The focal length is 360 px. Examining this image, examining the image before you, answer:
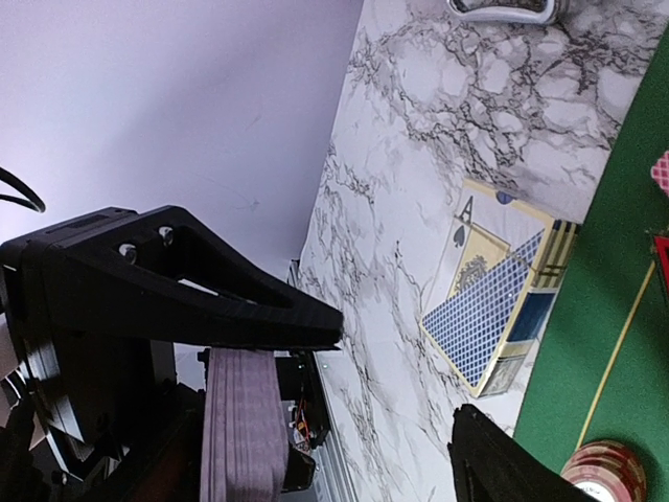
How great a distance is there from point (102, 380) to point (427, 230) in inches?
8.24

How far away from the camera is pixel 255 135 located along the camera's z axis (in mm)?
490

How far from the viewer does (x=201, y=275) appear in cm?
12.1

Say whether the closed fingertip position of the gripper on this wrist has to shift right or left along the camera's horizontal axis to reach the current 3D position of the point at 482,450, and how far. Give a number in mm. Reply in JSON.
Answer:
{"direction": "right", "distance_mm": 37}

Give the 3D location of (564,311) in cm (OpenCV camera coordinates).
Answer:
(10.0, 2.6, 12.7)

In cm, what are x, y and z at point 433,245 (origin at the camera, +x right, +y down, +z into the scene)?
(7.1, -0.2, 23.3)

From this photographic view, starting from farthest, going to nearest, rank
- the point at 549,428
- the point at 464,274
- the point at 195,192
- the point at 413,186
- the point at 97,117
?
the point at 195,192
the point at 97,117
the point at 413,186
the point at 464,274
the point at 549,428

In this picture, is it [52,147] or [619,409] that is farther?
[52,147]

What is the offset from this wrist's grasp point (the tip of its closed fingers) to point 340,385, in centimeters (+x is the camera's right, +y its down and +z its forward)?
(1.4, 9.6, 27.6)

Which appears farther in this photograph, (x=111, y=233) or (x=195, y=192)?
(x=195, y=192)

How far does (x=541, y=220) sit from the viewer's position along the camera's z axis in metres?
0.125

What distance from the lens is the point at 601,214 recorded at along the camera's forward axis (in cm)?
11.3

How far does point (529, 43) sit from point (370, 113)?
0.211 m

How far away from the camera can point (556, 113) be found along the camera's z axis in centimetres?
13.5

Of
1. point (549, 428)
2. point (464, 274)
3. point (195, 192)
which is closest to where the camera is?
point (549, 428)

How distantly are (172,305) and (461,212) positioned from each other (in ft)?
0.478

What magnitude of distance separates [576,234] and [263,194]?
0.472 m

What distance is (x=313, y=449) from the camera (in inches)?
16.54

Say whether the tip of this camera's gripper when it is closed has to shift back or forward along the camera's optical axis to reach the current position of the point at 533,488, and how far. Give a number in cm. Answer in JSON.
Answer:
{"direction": "back", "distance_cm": 4.2}

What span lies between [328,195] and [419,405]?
0.300m

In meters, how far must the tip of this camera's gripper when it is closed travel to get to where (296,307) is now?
0.037

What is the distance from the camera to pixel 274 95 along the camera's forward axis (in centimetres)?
46.2

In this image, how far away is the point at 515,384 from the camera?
149 millimetres

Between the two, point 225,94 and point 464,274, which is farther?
point 225,94

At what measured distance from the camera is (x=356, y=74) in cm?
39.3

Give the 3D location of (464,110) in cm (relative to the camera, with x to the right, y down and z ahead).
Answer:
(8.7, -8.6, 20.4)

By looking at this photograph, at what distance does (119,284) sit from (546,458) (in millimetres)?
174
